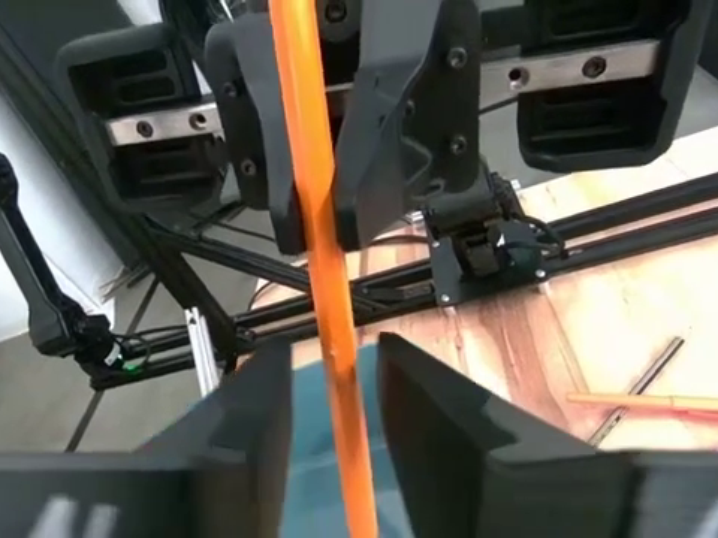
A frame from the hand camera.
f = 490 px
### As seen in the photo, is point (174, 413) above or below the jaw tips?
below

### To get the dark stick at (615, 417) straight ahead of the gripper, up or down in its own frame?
down

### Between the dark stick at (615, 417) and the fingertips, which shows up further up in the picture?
the fingertips

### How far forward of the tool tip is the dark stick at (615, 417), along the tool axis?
approximately 9.7 in

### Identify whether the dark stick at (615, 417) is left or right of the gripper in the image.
right

